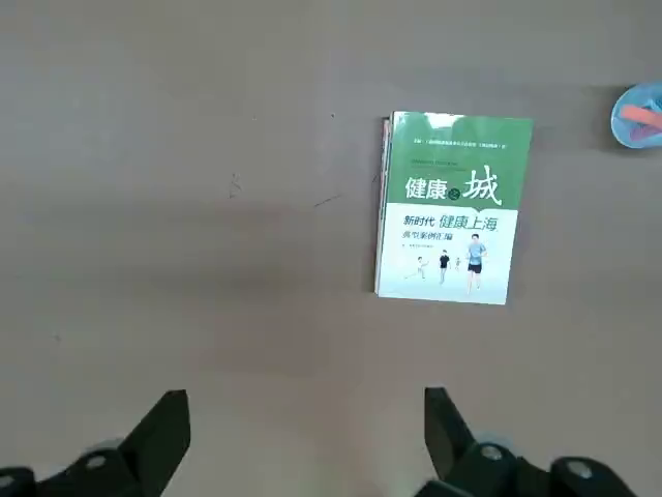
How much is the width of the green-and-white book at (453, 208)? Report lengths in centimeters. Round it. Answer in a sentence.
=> The span of the green-and-white book at (453, 208) from edge to edge is 18 cm.
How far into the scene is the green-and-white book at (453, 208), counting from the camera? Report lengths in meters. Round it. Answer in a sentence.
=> Measured from the camera, the green-and-white book at (453, 208) is 0.52 m away.
